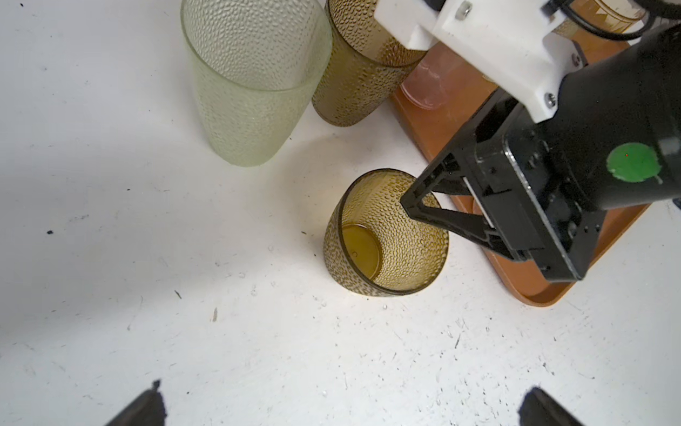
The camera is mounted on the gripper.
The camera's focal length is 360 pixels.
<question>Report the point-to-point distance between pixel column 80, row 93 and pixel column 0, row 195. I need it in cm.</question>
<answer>8.2 centimeters.</answer>
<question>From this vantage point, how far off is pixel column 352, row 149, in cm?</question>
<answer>32.1 centimeters.</answer>
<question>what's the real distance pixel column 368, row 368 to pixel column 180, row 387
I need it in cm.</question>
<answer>12.8 centimeters.</answer>
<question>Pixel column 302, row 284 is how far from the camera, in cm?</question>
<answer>27.4 centimeters.</answer>
